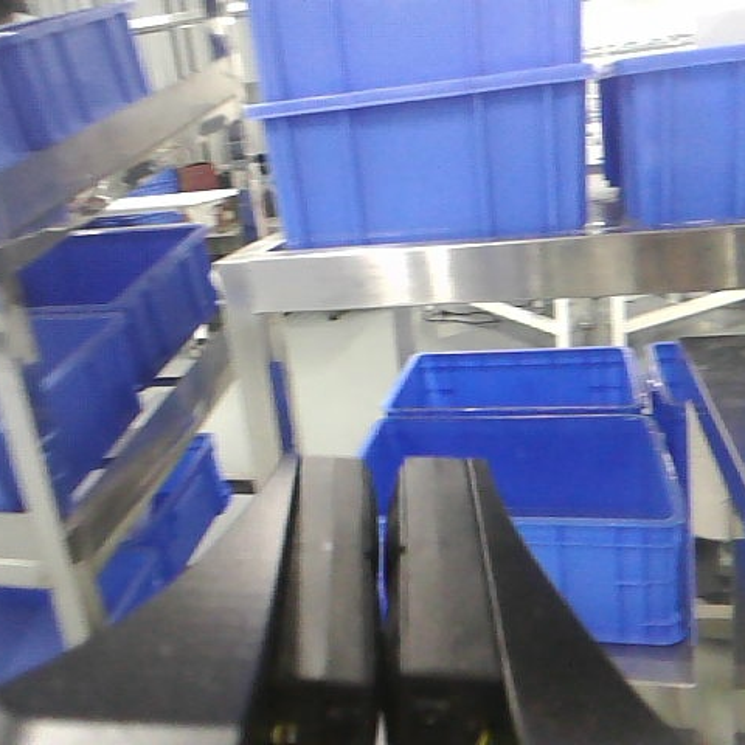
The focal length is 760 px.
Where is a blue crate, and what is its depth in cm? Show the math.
Pixel: (474, 155)
Endpoints: (277, 183), (584, 147)
Apparent size = √((584 - 277)² + (183 - 147)²) = 309 px
True size ≈ 31.1 cm
Depth = focal length · true size / apparent size = 760 · 31.1 / 309 = 76.5 cm
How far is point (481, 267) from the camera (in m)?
0.748
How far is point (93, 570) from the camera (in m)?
1.032
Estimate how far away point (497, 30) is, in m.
0.725
